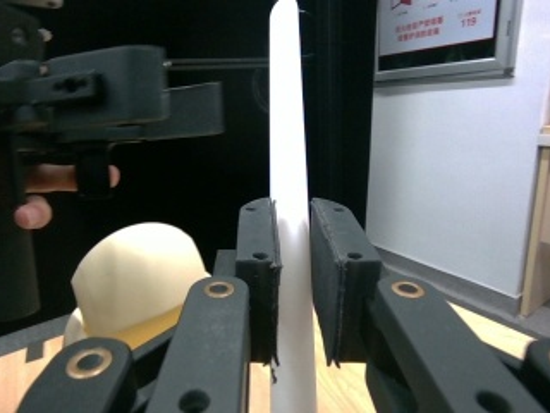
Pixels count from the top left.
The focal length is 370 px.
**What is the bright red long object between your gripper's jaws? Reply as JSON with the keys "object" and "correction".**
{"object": "a long, slender object with a rounded tip", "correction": "it is white, not bright red"}

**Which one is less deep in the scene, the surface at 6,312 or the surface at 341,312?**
The surface at 341,312, I think.

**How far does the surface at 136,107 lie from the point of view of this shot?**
12.0 cm from the camera.

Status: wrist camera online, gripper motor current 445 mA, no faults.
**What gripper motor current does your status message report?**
445 mA

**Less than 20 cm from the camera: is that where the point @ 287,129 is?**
Yes

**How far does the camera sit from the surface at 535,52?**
It's roughly 128.2 cm from the lens.

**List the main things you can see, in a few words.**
Gripper jaws, long pale object, cream curved object, another device, fingers, wall sign

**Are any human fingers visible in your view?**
Yes, some fingers are visible on the left side.

